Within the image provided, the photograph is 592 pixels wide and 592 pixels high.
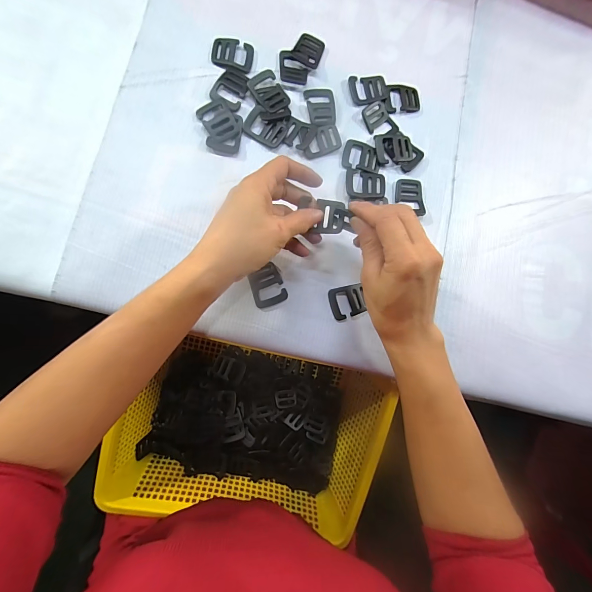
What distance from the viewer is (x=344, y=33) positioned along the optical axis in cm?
35.7

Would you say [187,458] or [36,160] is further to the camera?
[187,458]

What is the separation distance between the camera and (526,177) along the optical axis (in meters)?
0.379

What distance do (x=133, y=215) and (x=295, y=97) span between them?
21.3 cm

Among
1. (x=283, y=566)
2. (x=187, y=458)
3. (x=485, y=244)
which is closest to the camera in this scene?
(x=283, y=566)

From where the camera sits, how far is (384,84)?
35.5cm

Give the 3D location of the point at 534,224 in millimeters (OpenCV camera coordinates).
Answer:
(283, -85, 371)

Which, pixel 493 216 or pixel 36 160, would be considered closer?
pixel 36 160

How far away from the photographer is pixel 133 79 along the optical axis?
317mm

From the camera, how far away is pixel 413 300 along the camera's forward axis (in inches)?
9.47

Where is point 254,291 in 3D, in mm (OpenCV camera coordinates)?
(-42, -5, 311)

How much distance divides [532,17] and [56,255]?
60.8 cm

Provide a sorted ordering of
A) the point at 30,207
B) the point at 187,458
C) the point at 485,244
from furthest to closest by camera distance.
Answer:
1. the point at 187,458
2. the point at 485,244
3. the point at 30,207

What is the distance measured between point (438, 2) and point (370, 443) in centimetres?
54.1

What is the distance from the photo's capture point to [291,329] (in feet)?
1.038

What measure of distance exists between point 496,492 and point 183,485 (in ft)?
1.132

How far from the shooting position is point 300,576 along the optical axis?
7.66 inches

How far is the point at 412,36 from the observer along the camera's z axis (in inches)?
14.68

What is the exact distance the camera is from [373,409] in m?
0.387

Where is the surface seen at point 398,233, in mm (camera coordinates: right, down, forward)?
(76, -47, 232)

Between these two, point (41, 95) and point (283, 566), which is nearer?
point (283, 566)

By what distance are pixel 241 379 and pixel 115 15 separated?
43.1 cm

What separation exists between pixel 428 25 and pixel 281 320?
39.8 centimetres
